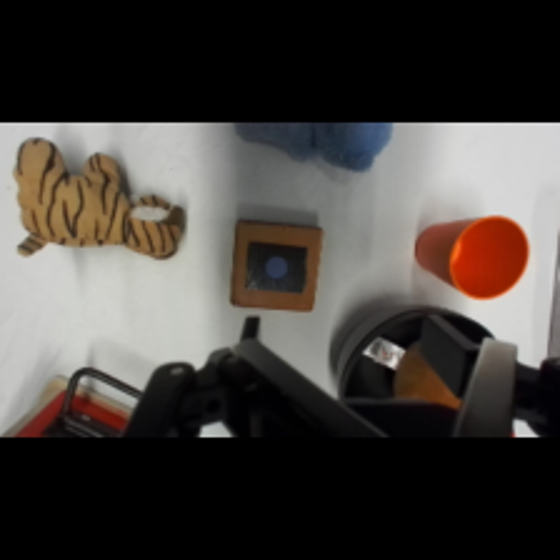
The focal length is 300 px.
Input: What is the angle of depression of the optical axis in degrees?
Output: 77
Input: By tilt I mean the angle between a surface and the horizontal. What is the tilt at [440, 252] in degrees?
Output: 82
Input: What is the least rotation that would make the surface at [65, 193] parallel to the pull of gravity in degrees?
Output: 70
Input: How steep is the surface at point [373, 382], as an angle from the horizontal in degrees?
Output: 2
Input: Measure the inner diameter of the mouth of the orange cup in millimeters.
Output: 72
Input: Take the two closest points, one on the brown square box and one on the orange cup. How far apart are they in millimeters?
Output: 118
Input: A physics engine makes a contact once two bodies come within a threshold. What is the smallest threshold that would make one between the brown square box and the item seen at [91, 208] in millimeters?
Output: 53
